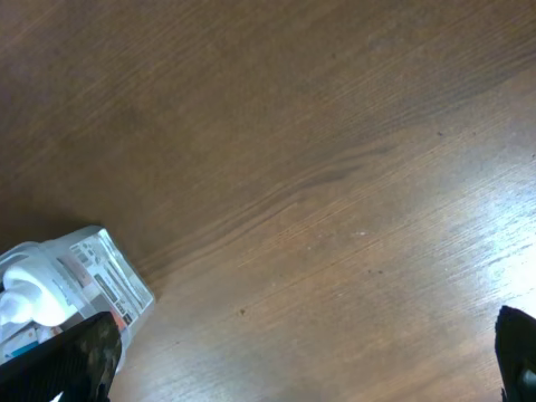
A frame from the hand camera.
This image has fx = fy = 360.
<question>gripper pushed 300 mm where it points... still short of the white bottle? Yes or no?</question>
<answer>no</answer>
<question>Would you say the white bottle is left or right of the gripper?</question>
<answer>left</answer>
